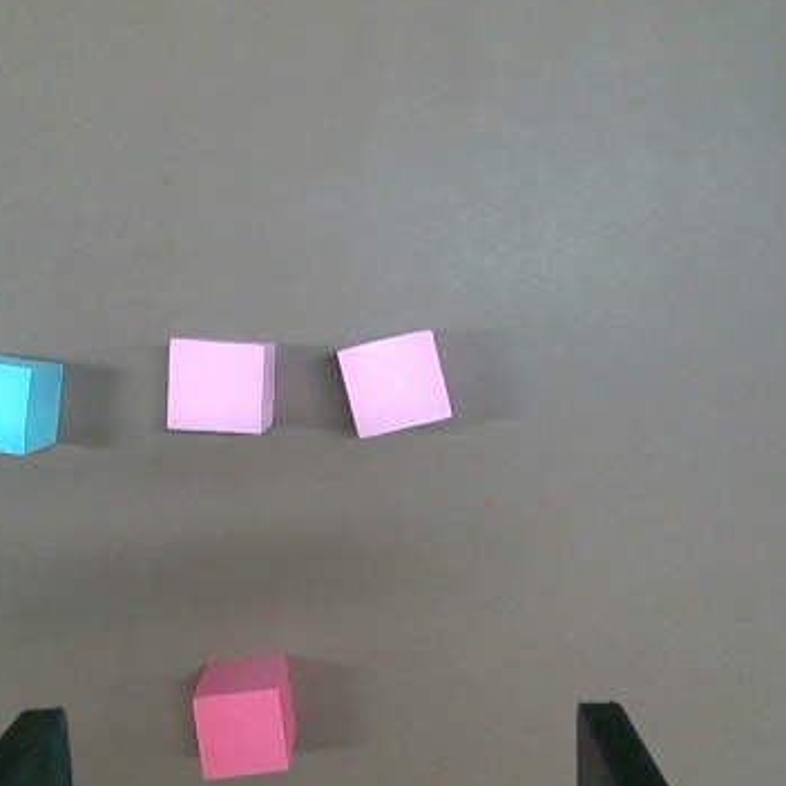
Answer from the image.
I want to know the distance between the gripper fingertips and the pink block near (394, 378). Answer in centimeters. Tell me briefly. The gap from the gripper tips to the pink block near (394, 378) is around 40.3 cm.
